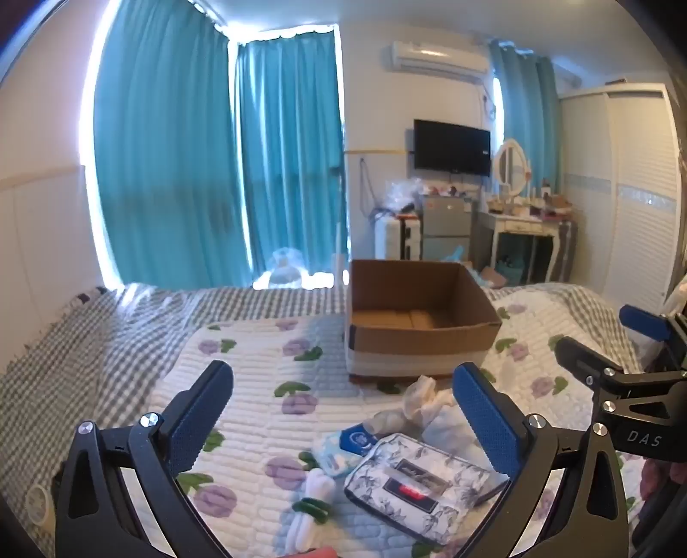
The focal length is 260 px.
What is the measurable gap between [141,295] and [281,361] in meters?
0.534

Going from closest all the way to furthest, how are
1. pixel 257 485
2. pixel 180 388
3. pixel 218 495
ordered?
pixel 218 495 < pixel 257 485 < pixel 180 388

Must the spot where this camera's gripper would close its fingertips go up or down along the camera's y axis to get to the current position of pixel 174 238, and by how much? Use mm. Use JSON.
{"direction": "up", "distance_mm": 303}

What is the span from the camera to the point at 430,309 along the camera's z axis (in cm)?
51.3

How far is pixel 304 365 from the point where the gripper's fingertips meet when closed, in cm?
28.9

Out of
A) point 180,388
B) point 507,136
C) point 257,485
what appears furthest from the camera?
point 507,136

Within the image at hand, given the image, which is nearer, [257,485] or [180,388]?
[257,485]

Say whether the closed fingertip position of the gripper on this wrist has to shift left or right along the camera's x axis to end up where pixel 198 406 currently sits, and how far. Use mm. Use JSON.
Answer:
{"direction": "left", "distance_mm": 49}

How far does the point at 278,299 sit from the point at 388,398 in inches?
13.48

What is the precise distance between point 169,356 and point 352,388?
0.319 meters

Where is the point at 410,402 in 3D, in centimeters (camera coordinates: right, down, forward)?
(8.4, 13.7, 29.2)

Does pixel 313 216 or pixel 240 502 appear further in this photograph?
pixel 313 216

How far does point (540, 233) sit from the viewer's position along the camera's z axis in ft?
5.520

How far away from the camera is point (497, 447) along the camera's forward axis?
65mm

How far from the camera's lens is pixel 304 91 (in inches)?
69.34

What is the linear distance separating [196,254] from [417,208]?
1.500 m

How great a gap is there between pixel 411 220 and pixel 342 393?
1587 mm

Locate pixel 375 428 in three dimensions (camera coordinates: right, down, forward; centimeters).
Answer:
(4.0, 16.4, 28.1)

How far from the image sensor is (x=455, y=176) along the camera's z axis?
6.361ft

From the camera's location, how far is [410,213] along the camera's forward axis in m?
1.772

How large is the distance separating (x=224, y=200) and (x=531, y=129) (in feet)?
9.053

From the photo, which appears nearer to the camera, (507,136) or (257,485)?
(257,485)

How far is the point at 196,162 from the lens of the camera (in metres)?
1.343

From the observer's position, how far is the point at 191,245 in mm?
1372

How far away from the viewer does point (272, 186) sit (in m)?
2.083

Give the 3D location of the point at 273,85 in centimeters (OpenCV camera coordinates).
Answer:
(-57.3, -174.3, 172.1)

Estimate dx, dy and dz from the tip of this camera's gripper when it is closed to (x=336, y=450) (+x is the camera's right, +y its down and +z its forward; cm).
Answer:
(-0.4, 14.2, 12.3)
